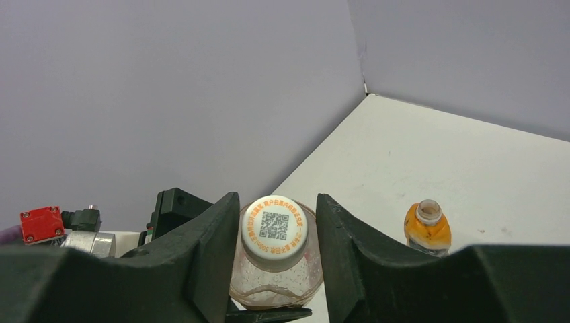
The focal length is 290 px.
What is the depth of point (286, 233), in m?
0.126
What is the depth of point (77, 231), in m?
0.168
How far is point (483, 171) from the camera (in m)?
0.621
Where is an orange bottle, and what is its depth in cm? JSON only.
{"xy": [426, 225], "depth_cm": 39.4}
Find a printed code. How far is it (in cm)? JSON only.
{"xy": [273, 220], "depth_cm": 12.9}
